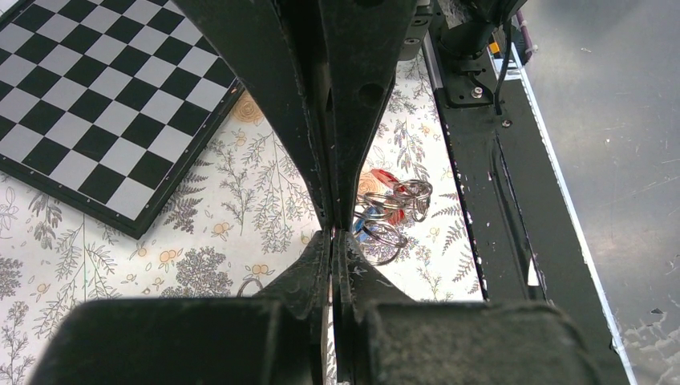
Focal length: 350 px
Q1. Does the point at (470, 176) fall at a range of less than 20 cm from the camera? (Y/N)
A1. N

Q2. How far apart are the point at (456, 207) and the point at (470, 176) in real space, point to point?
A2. 4.3 cm

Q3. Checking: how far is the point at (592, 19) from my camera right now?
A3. 50.6 cm

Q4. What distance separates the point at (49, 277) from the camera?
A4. 34.0 cm

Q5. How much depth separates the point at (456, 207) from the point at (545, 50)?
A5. 8.9 cm

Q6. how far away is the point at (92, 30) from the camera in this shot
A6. 42.4 cm

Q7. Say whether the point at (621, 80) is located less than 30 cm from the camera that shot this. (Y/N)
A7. N

